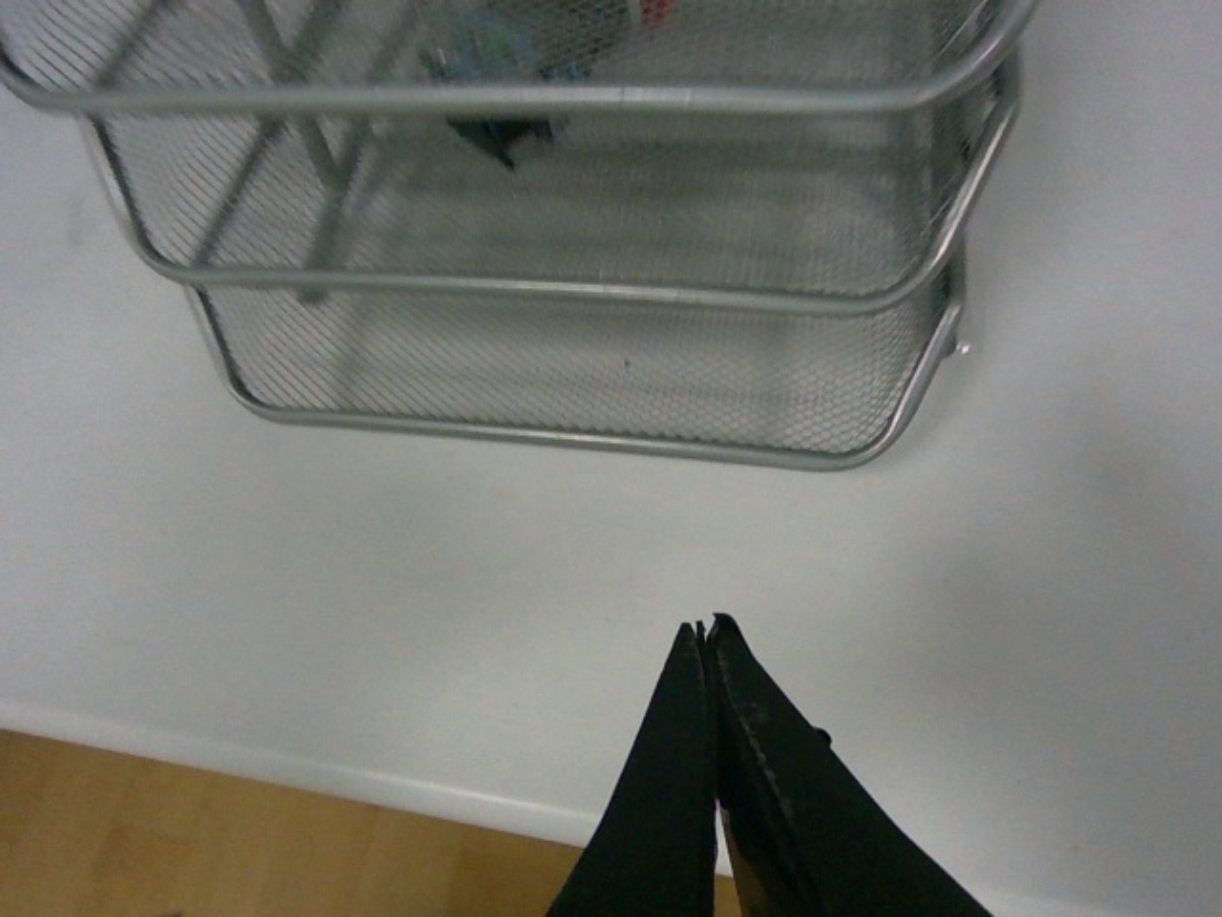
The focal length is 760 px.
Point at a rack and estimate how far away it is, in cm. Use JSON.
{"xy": [401, 253], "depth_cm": 35.8}
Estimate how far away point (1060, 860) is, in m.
0.23
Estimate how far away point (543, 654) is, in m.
0.28
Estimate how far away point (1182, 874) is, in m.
0.22
